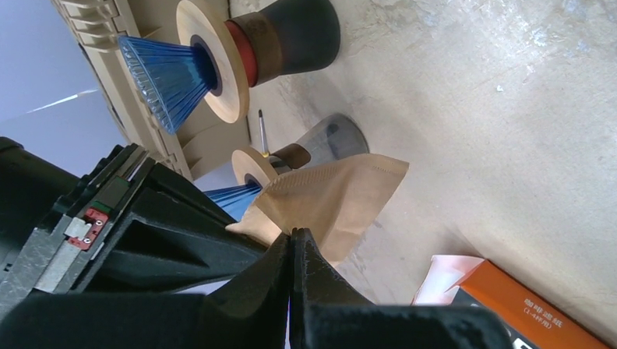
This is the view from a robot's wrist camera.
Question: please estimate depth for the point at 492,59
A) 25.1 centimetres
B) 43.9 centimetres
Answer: A)

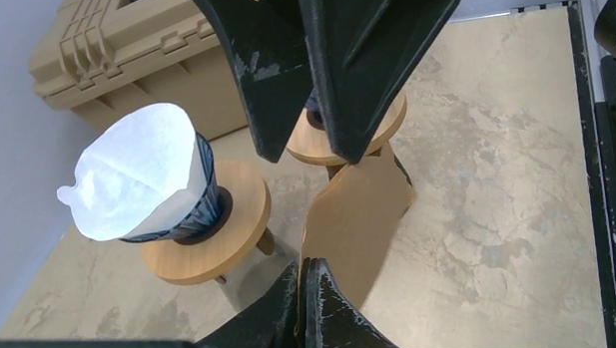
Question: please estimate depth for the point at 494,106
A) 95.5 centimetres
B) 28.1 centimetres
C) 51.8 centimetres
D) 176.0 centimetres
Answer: C)

